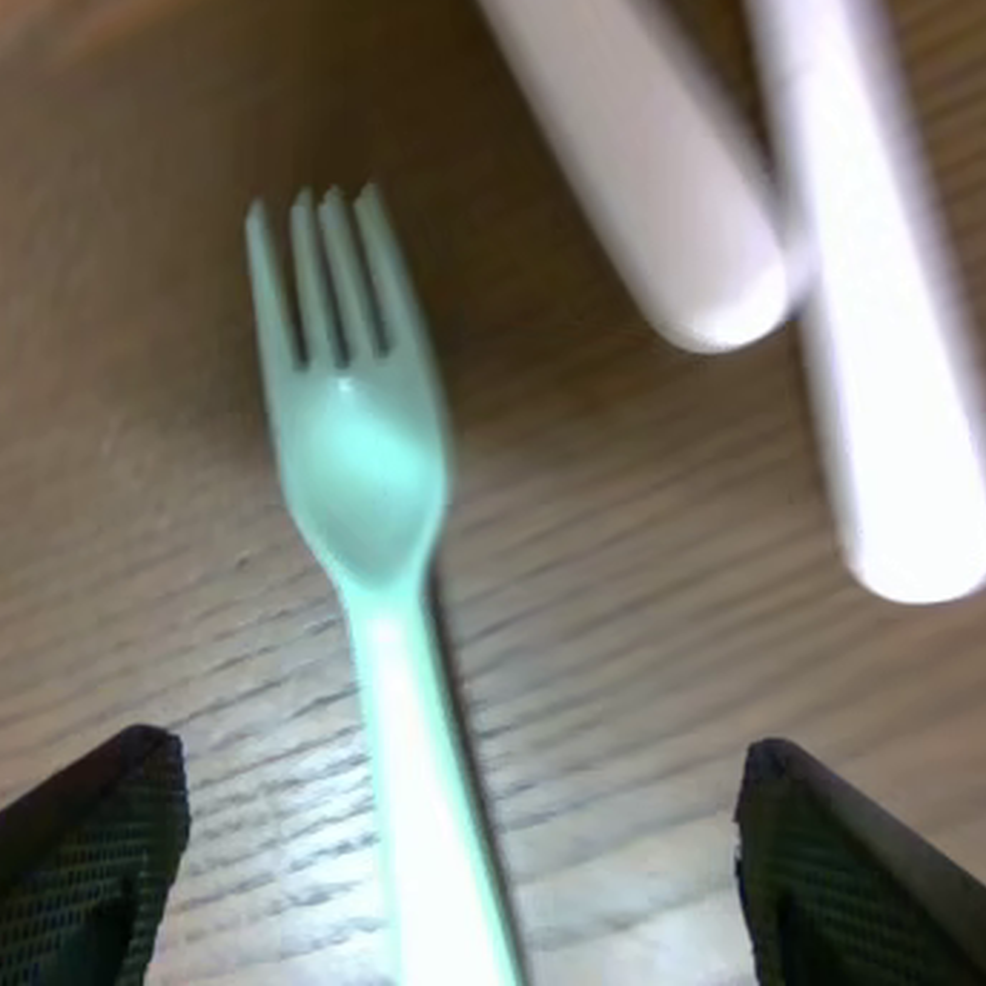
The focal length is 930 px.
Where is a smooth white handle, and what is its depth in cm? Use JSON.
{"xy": [640, 124], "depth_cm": 13.5}
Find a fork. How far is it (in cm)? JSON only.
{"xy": [353, 382], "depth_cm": 13.6}
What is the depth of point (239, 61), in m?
0.138
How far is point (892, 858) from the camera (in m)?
0.067
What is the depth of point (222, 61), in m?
0.138
